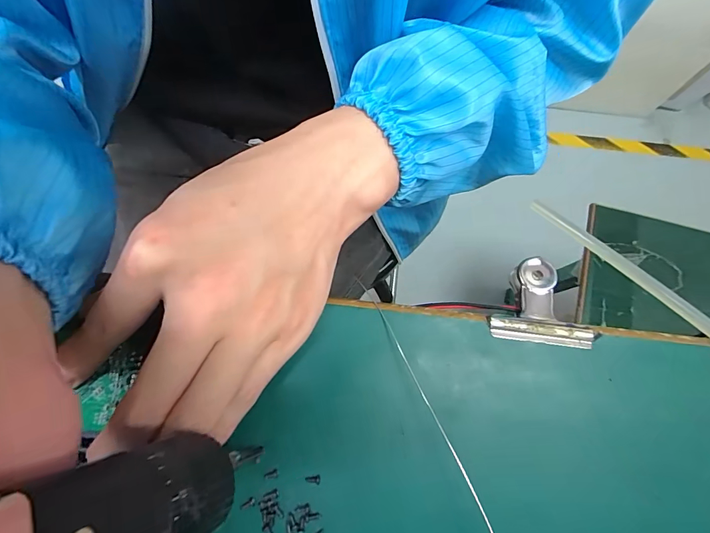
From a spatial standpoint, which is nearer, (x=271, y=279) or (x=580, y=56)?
(x=271, y=279)

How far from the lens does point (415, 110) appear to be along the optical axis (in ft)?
0.627

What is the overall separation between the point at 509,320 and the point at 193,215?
0.155 meters

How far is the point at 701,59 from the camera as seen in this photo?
2.795ft

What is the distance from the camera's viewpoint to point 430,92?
18.7cm

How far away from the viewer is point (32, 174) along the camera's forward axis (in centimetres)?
14.9

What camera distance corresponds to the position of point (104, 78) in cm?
29.2

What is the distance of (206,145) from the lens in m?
0.362

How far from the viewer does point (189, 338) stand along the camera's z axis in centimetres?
15.2

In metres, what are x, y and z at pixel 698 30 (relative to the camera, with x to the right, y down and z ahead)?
(0.766, -0.525, 0.838)

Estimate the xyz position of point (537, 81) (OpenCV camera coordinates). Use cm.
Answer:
(10.5, -10.7, 22.1)

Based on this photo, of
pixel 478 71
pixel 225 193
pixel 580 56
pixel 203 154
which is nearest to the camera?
pixel 225 193

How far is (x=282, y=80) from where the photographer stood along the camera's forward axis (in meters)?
0.312

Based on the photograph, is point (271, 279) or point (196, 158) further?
point (196, 158)

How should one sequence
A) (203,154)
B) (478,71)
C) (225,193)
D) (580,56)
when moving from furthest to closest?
(203,154)
(580,56)
(478,71)
(225,193)

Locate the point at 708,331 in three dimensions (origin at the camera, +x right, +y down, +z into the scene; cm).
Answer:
(18.0, 3.3, 19.8)

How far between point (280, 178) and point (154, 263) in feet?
0.204

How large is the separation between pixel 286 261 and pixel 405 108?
9.5cm

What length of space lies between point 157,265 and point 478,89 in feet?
0.539

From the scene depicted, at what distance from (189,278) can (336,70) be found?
17.8 centimetres

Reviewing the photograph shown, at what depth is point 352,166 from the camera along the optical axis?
0.187 m

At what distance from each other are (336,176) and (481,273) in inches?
56.79

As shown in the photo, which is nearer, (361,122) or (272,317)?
(272,317)
